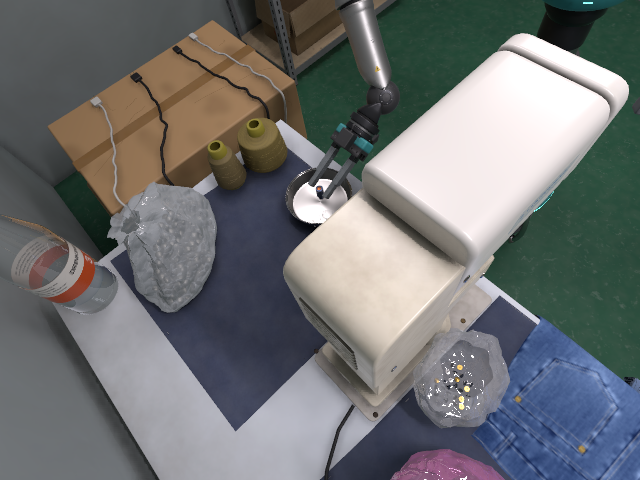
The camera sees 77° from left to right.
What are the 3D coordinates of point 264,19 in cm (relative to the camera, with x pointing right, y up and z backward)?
(-29.1, 115.7, -211.0)

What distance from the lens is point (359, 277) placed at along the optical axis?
1.232ft

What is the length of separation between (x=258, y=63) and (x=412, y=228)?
1.201m

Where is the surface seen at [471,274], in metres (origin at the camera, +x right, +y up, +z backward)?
(0.163, -0.037, -0.432)

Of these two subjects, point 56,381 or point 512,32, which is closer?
point 56,381

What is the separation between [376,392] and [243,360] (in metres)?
0.270

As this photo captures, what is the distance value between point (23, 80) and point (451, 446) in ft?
6.738

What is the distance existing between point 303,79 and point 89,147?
125.8 centimetres

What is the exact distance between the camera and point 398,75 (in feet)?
7.002

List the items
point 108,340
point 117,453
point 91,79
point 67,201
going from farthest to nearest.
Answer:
point 67,201 > point 91,79 > point 108,340 > point 117,453

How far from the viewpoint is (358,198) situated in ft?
1.360

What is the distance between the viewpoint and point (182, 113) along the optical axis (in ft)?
4.344

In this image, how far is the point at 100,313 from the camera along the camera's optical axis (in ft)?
2.885

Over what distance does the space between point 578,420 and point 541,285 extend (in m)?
0.974

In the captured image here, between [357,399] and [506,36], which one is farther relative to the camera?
[506,36]

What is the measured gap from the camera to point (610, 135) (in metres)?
1.810

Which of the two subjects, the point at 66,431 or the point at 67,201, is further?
the point at 67,201

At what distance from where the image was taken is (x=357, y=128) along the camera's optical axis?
2.710 ft

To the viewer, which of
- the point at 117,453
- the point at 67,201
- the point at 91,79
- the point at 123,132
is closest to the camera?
the point at 117,453

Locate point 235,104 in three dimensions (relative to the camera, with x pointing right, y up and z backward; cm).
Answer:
(-27.6, 44.2, -131.3)

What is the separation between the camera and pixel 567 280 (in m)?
1.544

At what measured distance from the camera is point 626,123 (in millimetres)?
1828

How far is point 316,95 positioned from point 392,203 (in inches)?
74.88
